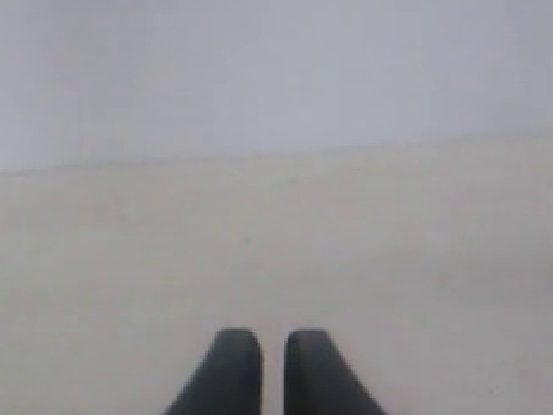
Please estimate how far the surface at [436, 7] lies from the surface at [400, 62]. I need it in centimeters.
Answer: 4.6 cm
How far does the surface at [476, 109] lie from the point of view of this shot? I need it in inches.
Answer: 24.8 in
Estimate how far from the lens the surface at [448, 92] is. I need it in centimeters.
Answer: 62.2 cm
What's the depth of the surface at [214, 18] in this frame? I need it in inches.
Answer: 23.2 in
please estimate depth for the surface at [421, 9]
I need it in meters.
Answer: 0.591 m
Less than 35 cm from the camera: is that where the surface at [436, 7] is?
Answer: Nope
